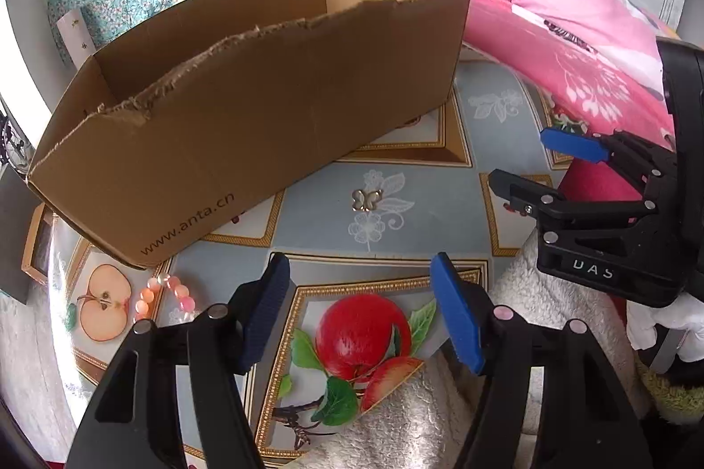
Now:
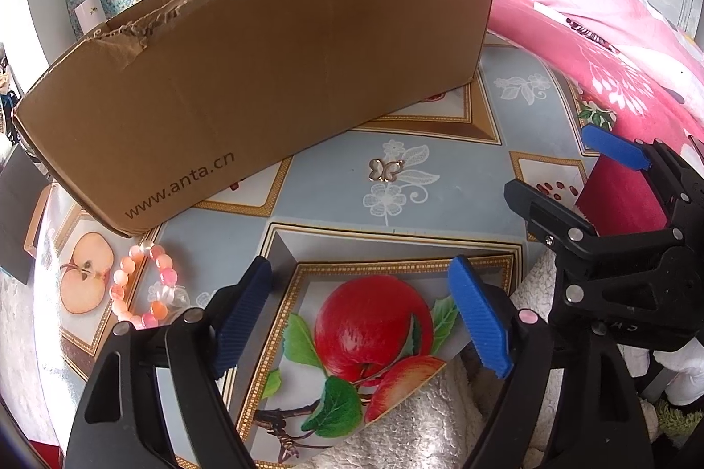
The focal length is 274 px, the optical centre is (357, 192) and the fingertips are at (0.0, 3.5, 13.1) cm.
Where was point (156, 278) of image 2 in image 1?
[175, 305]
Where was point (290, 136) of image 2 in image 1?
[281, 174]
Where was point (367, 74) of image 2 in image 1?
[347, 114]
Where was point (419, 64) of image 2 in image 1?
[395, 96]
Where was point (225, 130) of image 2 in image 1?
[225, 176]
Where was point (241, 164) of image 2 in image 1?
[240, 201]
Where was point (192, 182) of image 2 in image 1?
[199, 220]
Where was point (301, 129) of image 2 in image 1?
[291, 167]
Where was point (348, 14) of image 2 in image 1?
[327, 66]
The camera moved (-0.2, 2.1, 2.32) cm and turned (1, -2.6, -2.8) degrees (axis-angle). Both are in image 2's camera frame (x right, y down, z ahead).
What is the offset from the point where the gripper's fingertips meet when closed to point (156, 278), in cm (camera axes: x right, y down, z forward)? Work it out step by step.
Match in image 1: (175, 305)
Lens distortion: significant, but it mostly cancels in the depth
With the camera's turn undone = (175, 305) rotated by (-1, 2.6, 2.8) degrees = (186, 299)
Shift in x = 186 − 156 = 30 px
Pixels from centre = 186 − 357 = -171 px
Depth = (focal length × move right − pixels from centre × move ahead) ÷ shift = (274 × (-0.2) − (-171) × 2.32) ÷ 30 = (-54.8 − (-396.72)) ÷ 30 = 341.92 ÷ 30 = 11.4 cm
Right of the camera ≈ -10.9 cm
Down from the camera ≈ 4.7 cm
From the fingertips = (right, down, depth) − fingertips = (-10.9, 4.7, 11.4) − (0.0, 3.5, 13.1) = (-10.9, 1.2, -1.7) cm
Would closing now pinch that exact spot? no
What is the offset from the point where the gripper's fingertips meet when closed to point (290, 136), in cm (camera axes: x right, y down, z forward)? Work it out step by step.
Match in image 1: (281, 174)
Lens distortion: small
With the camera's turn undone = (281, 174) rotated by (-1, 2.6, 2.8) degrees = (295, 176)
Shift in y = 176 − 136 = 40 px
Pixels from centre = 176 − 192 = -16 px
Depth = (focal length × move down − pixels from centre × move ahead) ÷ shift = (274 × 2.1 − (-16) × 2.32) ÷ 40 = (575.4 − (-37.12)) ÷ 40 = 612.52 ÷ 40 = 15.3 cm
Right of the camera ≈ -3.9 cm
Down from the camera ≈ -3.3 cm
From the fingertips = (right, down, depth) − fingertips = (-3.9, -3.3, 15.3) − (0.0, 3.5, 13.1) = (-3.9, -6.8, 2.2) cm
Would closing now pinch that exact spot? no
